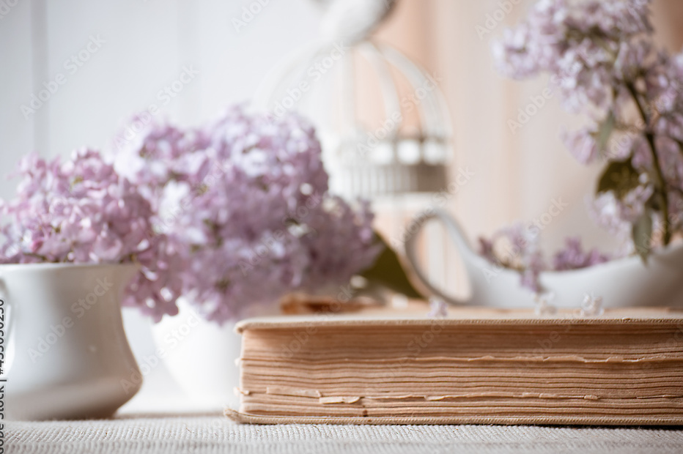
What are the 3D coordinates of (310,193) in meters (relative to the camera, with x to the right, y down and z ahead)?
(-0.03, -0.03, 0.56)

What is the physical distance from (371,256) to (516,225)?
18 cm

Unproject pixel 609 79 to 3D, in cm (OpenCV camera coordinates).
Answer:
(24, -13, 54)

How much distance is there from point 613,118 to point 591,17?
10 cm

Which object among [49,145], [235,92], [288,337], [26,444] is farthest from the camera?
[235,92]

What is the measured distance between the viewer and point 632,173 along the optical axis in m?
0.55

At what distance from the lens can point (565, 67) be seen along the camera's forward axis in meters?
0.54

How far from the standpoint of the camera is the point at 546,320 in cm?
35

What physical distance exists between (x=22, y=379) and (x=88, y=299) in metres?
0.06

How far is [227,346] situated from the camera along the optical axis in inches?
21.1

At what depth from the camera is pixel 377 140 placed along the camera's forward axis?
883 millimetres

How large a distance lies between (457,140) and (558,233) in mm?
332

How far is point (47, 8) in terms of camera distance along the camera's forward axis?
1106 millimetres

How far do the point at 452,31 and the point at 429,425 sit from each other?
3.89ft

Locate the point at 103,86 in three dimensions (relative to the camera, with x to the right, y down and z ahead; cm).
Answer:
(-46, -27, 117)

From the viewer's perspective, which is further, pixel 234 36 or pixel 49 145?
pixel 234 36

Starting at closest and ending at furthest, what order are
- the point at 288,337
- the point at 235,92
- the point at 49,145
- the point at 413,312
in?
the point at 288,337
the point at 413,312
the point at 49,145
the point at 235,92

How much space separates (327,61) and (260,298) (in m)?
1.02

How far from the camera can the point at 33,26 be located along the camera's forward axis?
108cm

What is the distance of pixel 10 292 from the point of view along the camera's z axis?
0.40 m

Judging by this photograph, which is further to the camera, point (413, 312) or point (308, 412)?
point (413, 312)

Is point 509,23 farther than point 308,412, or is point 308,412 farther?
point 509,23

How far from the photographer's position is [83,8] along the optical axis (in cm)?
115
